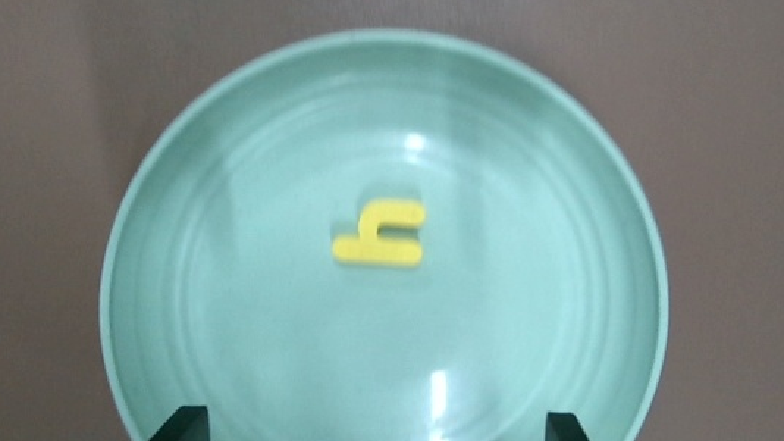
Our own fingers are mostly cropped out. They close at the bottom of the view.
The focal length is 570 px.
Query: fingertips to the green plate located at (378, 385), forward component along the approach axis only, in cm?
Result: Depth-wise, along the approach, the green plate located at (378, 385) lies in front of the fingers by 5.9 cm.
